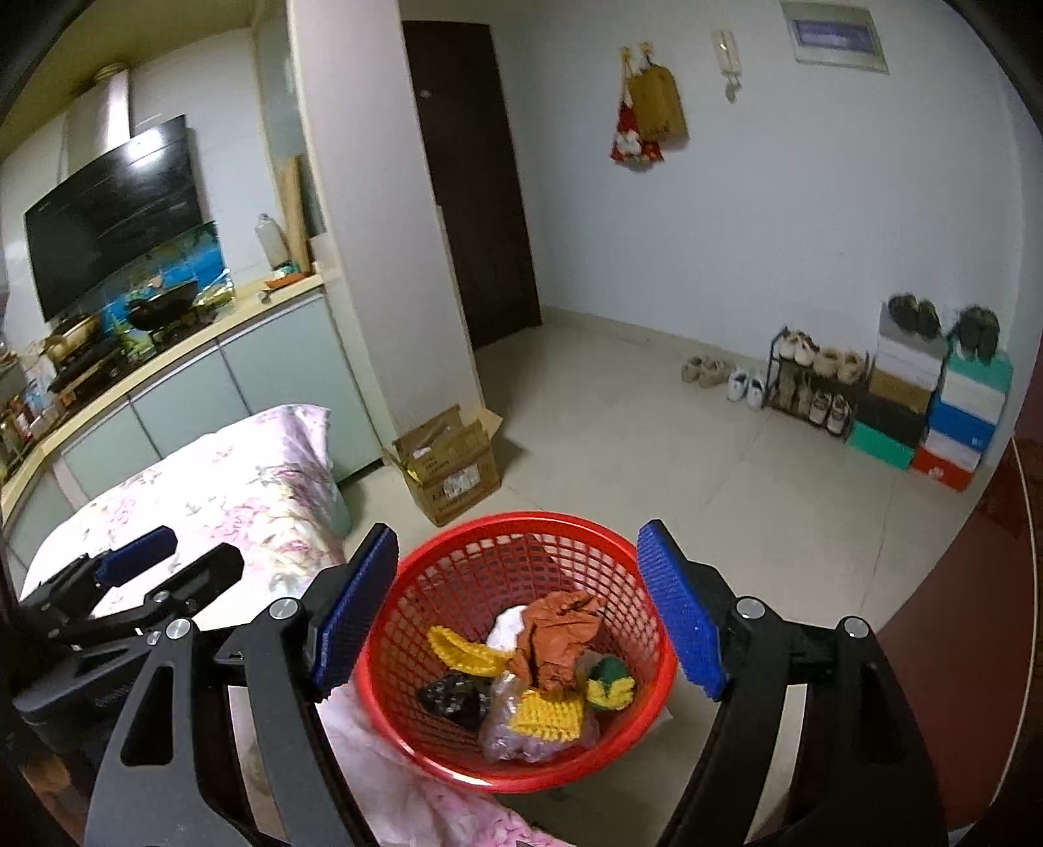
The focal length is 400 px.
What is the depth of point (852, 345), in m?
1.165
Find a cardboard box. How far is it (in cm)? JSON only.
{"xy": [447, 462], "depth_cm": 114.5}
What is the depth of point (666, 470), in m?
1.247
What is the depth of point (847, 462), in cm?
107.0
